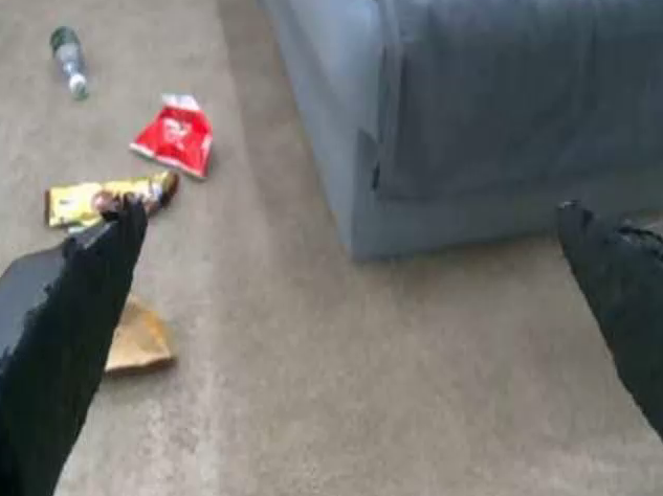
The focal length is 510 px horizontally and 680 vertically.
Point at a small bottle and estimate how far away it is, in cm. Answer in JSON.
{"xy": [66, 49], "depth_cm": 106.3}
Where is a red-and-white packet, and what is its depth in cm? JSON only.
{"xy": [175, 138], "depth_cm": 89.4}
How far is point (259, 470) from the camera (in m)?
0.559
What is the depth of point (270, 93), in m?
1.074
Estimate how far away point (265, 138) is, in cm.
96.9
